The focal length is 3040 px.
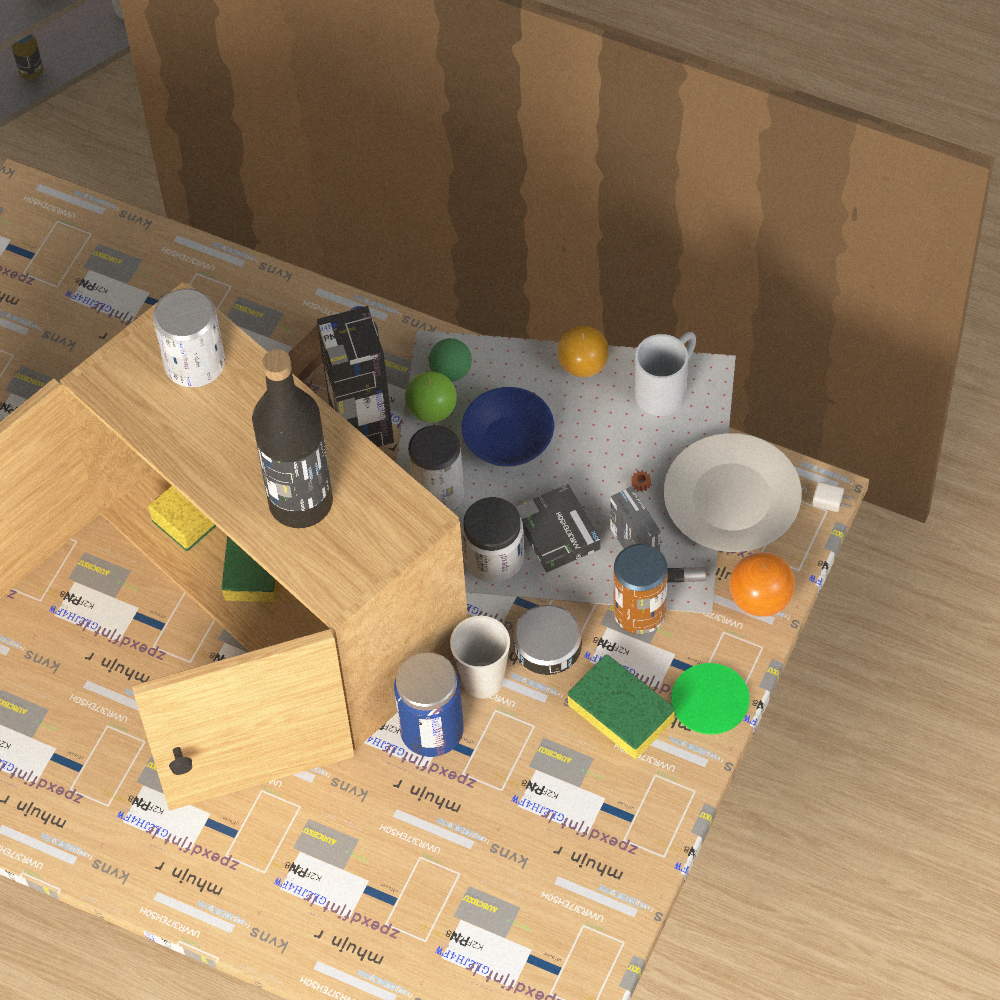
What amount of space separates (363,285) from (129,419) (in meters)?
1.201

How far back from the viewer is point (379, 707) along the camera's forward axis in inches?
146.10

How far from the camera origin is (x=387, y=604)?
353.0cm

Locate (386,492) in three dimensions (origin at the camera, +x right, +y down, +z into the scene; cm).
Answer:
(-13.3, -0.9, 355.6)

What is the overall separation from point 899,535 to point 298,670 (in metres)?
1.401

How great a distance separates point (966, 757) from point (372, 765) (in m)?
1.087

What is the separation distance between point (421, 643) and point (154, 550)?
1.359ft

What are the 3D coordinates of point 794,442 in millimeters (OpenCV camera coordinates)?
(446, -87, 4593)

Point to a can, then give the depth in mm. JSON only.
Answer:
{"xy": [640, 588], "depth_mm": 3704}

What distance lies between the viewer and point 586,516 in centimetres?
386.4

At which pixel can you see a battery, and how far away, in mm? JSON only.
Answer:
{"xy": [686, 574], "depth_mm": 3829}

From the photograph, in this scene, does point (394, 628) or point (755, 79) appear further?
point (755, 79)

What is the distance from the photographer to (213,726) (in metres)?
3.553

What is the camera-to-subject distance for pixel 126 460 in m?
3.870

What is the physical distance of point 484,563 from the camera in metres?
3.805

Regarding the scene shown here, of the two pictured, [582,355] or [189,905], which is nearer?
[189,905]

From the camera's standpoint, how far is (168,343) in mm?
3558

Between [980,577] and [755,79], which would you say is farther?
[980,577]

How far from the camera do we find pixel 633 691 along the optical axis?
12.247 ft
